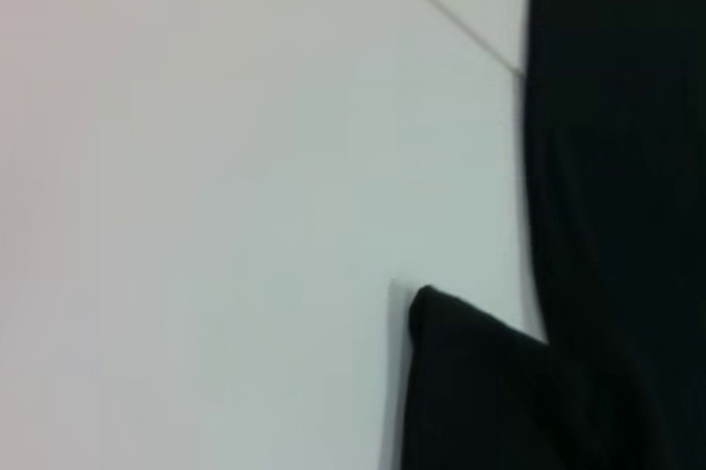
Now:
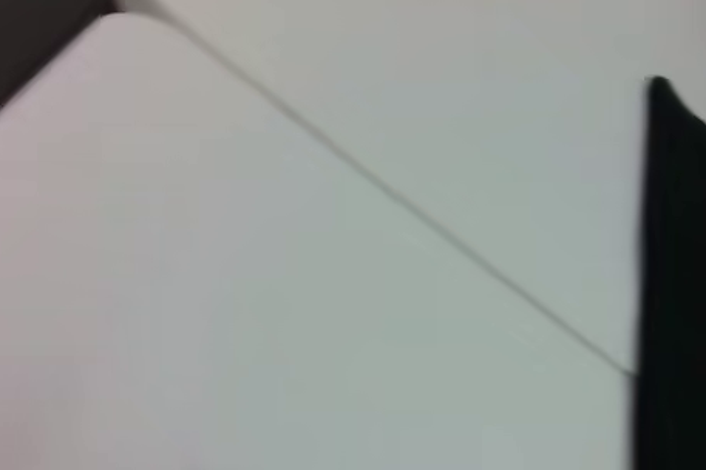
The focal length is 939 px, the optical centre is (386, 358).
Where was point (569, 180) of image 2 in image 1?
out of view
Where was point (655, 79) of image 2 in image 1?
out of view
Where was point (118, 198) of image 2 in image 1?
out of view
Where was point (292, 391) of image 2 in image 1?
[142, 19]
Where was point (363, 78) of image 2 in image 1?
out of view
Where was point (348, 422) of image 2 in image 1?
[212, 65]
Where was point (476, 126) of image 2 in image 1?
out of view
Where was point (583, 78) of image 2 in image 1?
out of view
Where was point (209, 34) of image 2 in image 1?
out of view
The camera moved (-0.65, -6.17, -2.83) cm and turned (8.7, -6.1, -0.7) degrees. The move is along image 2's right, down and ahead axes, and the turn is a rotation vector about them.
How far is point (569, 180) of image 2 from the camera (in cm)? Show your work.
In image 1: out of view, so can't triangulate
Depth: about 48.6 cm
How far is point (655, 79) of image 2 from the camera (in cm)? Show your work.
In image 1: out of view, so can't triangulate
Depth: about 62.7 cm
